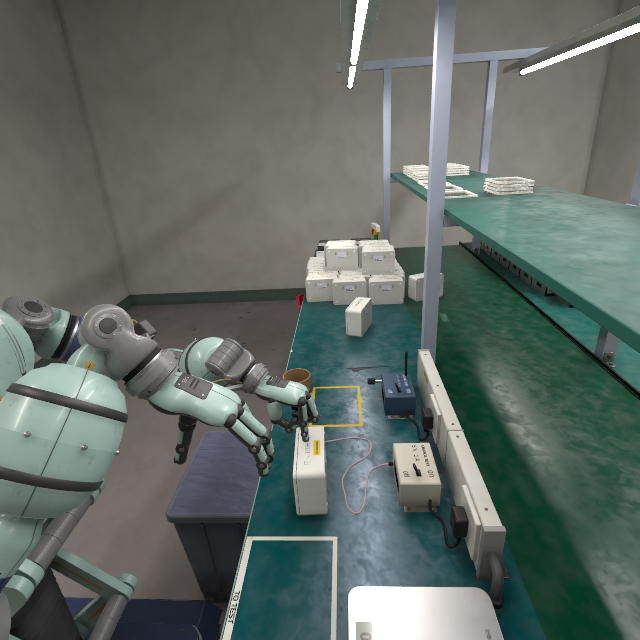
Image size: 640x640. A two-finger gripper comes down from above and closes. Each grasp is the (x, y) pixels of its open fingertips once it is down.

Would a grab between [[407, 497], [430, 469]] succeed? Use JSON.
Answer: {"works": false, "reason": "slips"}

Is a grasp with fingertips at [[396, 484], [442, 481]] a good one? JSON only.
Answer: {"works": true}

